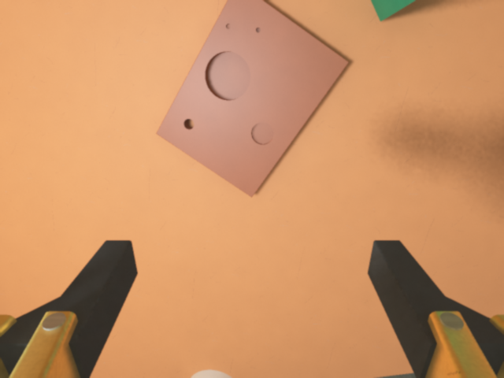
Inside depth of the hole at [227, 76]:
0.011 metres
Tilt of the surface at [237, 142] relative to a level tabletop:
0 degrees
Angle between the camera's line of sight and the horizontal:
69 degrees
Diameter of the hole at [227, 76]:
0.050 metres
